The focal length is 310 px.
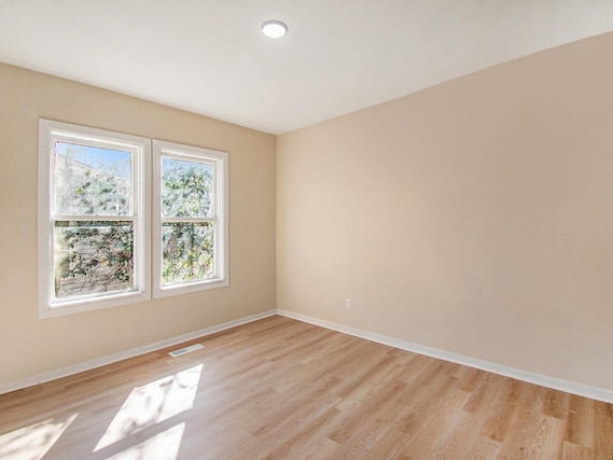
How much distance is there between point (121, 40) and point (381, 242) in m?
2.97

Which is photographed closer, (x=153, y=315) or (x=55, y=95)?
(x=55, y=95)

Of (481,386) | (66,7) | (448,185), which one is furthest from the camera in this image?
(448,185)

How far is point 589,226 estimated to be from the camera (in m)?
2.35

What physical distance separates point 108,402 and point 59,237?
1.54m

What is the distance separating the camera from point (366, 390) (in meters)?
2.54

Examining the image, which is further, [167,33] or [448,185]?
[448,185]

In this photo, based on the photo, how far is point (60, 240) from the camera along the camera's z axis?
2920mm

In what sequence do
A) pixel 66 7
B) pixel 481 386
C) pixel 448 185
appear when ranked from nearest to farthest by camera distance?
pixel 66 7 → pixel 481 386 → pixel 448 185

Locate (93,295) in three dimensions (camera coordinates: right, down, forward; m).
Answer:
(-2.10, 0.65, 3.12)

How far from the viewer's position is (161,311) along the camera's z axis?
353cm

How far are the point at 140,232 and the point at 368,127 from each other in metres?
2.81

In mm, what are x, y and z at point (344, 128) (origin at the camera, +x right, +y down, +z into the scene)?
(474, -1265, 3916)

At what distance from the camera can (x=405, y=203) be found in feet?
11.0

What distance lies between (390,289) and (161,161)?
2958 millimetres

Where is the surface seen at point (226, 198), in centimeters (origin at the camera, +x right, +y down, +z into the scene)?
(-105, -41, 414)

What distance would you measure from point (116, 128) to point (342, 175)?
2505 mm

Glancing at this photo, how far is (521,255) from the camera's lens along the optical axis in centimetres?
264

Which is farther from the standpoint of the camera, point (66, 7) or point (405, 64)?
point (405, 64)

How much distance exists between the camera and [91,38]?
2.28m

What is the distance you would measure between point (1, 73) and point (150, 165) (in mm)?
1291

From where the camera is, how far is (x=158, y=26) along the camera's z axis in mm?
2156

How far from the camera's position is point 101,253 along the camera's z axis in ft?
10.4
